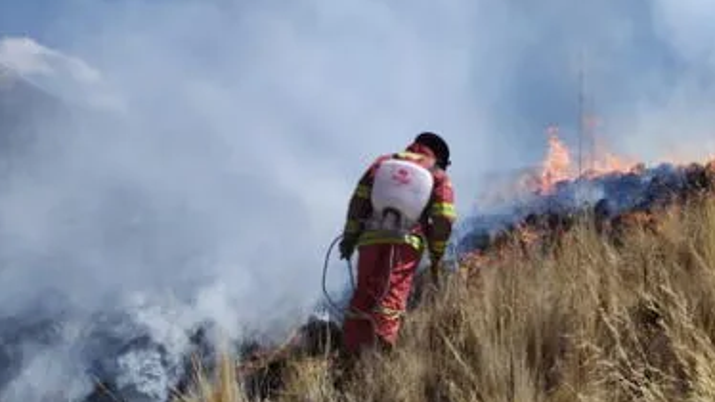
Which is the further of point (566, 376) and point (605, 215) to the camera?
point (605, 215)

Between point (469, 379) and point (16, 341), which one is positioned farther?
point (16, 341)

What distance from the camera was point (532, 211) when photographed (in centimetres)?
1001

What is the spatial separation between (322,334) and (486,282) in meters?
2.01

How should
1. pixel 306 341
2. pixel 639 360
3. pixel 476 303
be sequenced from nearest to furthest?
1. pixel 639 360
2. pixel 476 303
3. pixel 306 341

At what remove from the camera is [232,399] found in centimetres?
395

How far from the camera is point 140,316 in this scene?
800 cm

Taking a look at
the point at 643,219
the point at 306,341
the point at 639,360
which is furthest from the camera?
the point at 643,219

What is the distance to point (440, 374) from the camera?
4.06 meters

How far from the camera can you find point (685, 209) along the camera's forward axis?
276 inches

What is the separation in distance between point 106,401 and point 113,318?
2.69 meters

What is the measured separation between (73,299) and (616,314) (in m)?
9.00

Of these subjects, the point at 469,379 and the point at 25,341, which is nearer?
the point at 469,379

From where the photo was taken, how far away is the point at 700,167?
10221 millimetres

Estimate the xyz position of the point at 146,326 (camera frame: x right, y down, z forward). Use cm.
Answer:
(-225, 135, 768)

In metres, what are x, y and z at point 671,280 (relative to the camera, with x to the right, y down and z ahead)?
(2.09, 0.53, 4.44)

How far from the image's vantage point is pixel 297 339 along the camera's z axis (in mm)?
6270

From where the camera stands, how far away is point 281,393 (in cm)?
461

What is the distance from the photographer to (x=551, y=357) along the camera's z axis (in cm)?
388

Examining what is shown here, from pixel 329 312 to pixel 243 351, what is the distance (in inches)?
39.8

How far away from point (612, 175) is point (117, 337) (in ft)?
26.7

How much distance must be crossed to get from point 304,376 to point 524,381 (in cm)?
187

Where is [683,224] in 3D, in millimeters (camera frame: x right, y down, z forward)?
(2972, 218, 6092)
